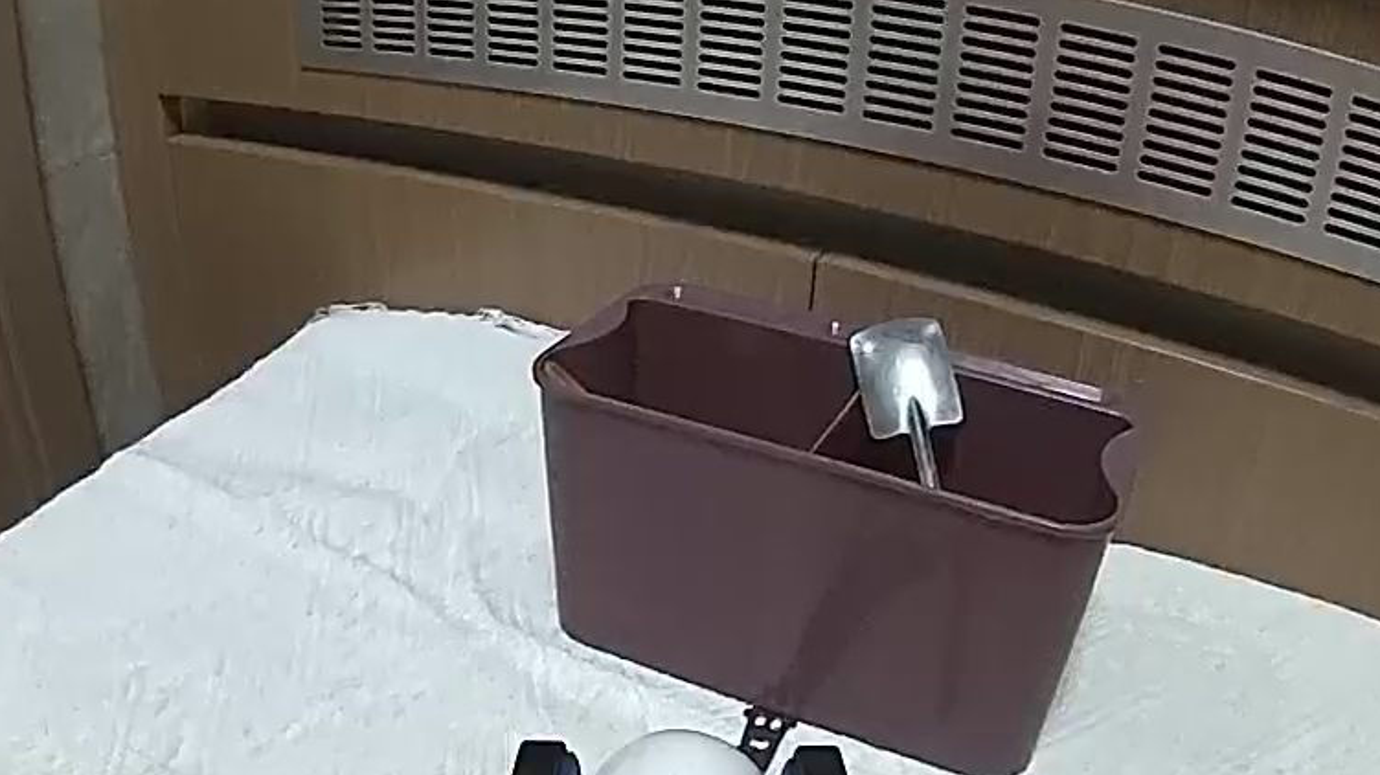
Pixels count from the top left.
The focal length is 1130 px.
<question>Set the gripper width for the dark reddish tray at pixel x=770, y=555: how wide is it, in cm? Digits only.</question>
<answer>12.2</answer>
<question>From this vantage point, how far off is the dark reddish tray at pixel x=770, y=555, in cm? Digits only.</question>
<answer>35.1</answer>
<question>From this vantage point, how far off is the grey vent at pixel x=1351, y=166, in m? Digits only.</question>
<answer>0.351</answer>
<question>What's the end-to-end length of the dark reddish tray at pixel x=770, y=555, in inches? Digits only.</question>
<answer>7.0</answer>
